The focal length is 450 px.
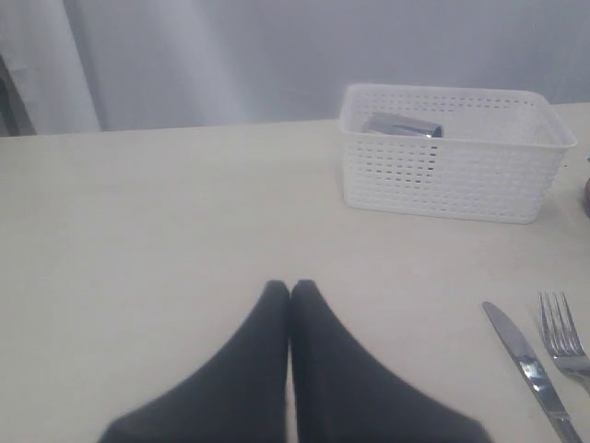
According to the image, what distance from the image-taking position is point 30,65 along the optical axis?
0.704m

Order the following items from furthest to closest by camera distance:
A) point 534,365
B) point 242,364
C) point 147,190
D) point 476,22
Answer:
point 476,22 > point 147,190 > point 534,365 > point 242,364

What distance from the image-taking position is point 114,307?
1.234 ft

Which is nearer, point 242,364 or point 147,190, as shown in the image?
point 242,364

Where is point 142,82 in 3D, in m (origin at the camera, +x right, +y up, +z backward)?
(-0.245, 0.192, -0.740)

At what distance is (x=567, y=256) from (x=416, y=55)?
44.7 centimetres

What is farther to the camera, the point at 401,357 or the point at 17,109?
the point at 17,109

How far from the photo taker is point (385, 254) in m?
0.424

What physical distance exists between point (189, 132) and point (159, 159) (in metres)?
0.089

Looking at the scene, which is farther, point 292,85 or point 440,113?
point 292,85

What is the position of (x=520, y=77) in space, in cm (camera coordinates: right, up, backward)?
(39.0, 21.3, -78.7)

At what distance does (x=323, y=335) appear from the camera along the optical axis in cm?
8.6

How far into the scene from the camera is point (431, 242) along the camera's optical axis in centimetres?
43.6

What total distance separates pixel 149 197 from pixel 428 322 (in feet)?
1.087

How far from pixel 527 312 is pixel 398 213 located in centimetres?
15.8

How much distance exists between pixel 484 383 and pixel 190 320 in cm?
21.8

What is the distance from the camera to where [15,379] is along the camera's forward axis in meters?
0.320

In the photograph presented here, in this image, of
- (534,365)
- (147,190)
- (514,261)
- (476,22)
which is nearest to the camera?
(534,365)

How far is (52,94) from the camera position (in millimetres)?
736

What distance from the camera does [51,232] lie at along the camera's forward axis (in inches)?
18.41

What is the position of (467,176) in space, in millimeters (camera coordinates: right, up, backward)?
(164, 23, -428)

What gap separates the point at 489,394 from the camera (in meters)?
0.297

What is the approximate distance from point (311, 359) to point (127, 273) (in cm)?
36.9
